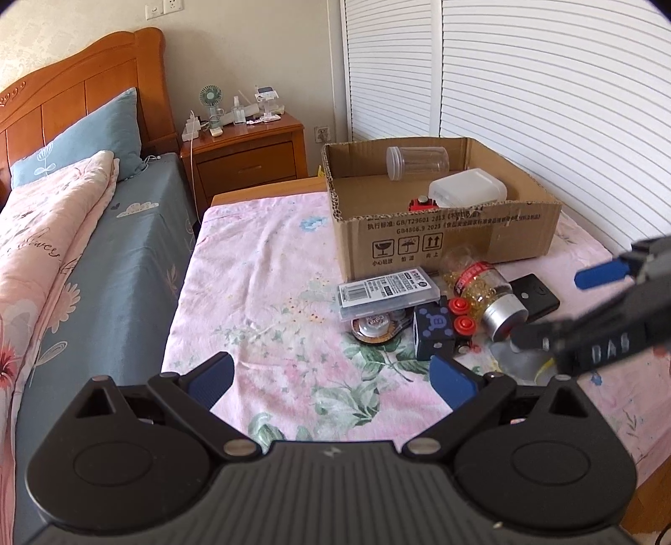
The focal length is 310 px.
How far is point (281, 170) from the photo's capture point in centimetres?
116.3

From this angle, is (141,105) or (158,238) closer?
(158,238)

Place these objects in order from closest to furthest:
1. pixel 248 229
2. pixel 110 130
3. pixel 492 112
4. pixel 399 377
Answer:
pixel 399 377, pixel 248 229, pixel 492 112, pixel 110 130

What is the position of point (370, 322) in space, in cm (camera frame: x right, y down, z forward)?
(3.2, 3.4, 25.9)

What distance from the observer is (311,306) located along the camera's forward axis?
29.0cm

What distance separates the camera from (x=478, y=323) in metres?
0.242

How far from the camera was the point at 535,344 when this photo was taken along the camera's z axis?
0.495ft

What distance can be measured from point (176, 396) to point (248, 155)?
1.142 metres

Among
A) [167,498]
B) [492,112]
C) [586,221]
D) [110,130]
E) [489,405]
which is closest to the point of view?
[167,498]

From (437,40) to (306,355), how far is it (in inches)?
34.25

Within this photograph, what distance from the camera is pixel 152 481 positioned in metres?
0.043

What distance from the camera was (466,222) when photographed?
0.882 ft

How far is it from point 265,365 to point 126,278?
0.418 metres

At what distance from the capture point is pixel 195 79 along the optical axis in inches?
42.98

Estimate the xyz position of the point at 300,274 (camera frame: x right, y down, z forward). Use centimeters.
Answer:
(-3.3, -0.8, 33.0)

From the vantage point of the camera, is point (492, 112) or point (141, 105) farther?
point (141, 105)

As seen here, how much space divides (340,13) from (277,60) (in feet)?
1.278

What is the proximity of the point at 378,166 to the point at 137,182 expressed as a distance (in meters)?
0.833

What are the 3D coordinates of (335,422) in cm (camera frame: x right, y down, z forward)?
(0.3, 10.0, 20.6)

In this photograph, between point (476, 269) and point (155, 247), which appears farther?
point (155, 247)

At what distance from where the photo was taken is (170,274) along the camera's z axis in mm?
675

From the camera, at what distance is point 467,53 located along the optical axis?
0.562 meters

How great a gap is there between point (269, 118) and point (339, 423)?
49.07 inches
